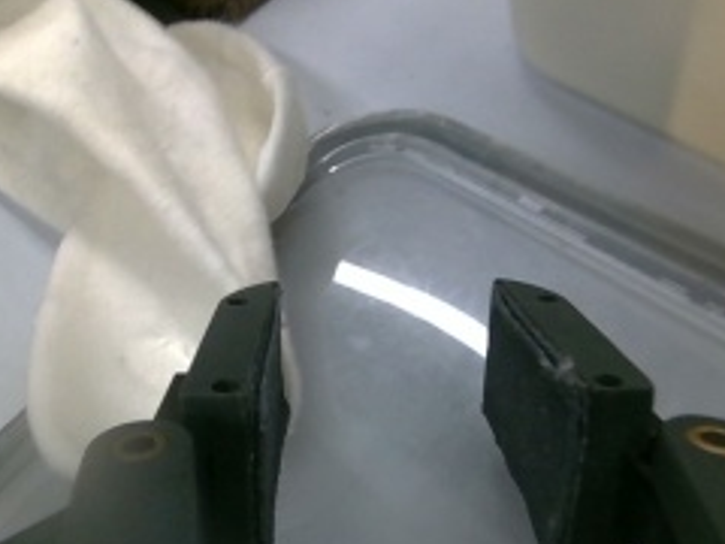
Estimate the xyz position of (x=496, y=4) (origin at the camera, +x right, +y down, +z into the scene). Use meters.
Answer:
(0.037, -0.075, 0.188)

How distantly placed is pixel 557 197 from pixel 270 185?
6.4 cm

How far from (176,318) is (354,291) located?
0.04 meters

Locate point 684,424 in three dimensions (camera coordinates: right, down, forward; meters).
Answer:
(0.034, 0.016, 0.071)

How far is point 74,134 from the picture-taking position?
0.14m

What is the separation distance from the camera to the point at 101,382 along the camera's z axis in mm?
124

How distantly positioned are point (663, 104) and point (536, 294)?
0.242 ft

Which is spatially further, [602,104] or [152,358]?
[602,104]

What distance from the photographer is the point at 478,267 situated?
0.473 feet

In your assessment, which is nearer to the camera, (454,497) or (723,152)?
(454,497)

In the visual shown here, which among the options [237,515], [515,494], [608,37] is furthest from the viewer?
[608,37]

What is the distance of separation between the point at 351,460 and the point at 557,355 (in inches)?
2.42

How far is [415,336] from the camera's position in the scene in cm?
13.8

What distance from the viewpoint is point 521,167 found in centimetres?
15.6

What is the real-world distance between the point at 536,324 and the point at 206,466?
0.04 m

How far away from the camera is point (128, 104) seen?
0.463 feet

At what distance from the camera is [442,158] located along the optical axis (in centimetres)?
16.2

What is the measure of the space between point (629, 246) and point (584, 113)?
1.54 inches

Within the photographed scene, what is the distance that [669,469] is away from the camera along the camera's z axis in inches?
2.61

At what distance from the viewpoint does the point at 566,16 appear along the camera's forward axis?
145 millimetres

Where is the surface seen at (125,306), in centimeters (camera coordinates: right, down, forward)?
(-4.9, 0.7, 13.2)

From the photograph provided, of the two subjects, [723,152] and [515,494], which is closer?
[515,494]

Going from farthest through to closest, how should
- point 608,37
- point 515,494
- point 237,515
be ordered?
point 608,37 → point 515,494 → point 237,515
